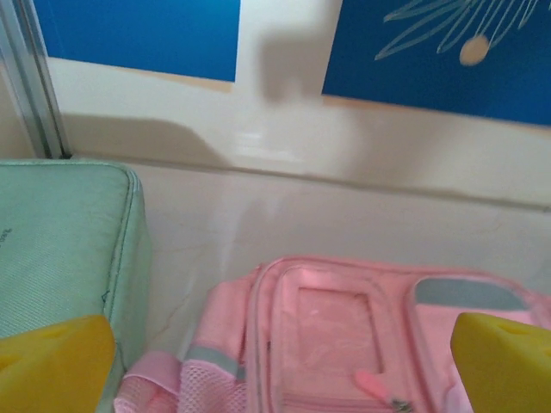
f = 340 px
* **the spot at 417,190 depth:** 0.596 m
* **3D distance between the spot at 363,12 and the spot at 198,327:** 0.411 m
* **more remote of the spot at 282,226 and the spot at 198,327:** the spot at 282,226
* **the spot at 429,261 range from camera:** 0.431 m
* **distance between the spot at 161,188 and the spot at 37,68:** 0.232 m
